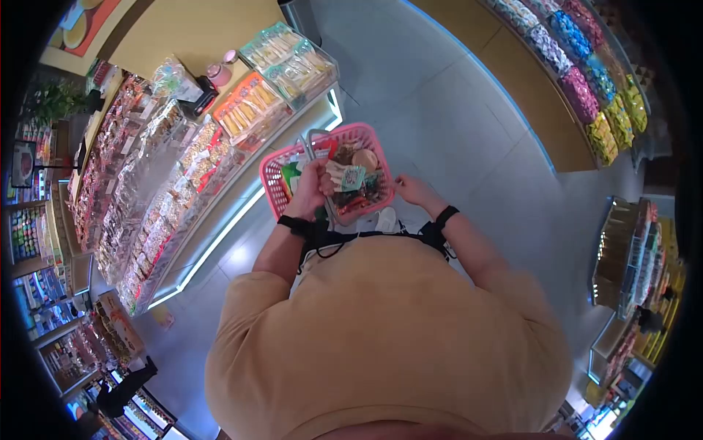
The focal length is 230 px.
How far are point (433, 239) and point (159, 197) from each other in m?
1.15

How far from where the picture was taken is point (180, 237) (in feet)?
2.95

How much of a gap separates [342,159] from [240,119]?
0.46 meters

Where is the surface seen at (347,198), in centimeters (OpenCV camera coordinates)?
(-0.7, -3.7, 72.1)

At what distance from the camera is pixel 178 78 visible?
1.699 feet

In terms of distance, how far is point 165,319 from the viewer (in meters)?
1.47

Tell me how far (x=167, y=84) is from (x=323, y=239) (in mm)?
769

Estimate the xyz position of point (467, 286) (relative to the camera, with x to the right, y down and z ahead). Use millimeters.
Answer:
(172, 112, 283)

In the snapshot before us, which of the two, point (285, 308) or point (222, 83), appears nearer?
point (285, 308)

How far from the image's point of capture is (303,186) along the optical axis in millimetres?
499

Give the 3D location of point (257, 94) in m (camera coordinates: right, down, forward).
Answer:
(-0.376, -0.472, 0.784)

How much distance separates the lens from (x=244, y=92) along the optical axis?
0.79m

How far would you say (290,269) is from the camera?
1.448 ft

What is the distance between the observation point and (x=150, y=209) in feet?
2.61

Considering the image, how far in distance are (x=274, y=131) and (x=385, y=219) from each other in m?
0.87

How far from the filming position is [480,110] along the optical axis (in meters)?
1.46

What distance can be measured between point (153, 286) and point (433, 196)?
1537mm

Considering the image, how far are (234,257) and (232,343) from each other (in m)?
1.62

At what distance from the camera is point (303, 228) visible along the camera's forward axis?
19.80 inches
